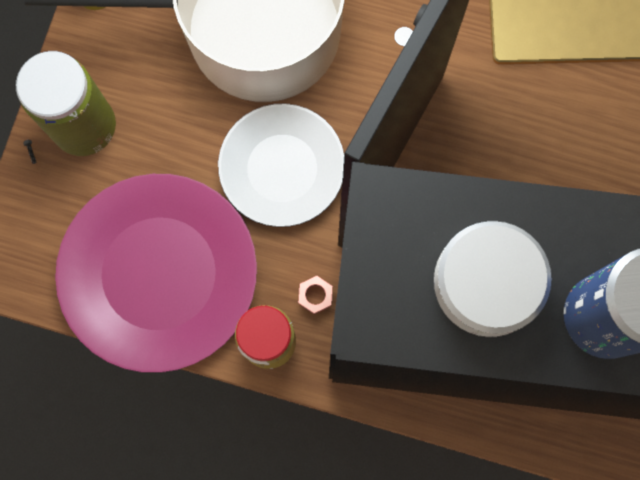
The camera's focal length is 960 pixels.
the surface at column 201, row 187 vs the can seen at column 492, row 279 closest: The can seen at column 492, row 279
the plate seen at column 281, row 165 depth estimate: 1186 mm
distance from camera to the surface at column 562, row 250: 755 mm
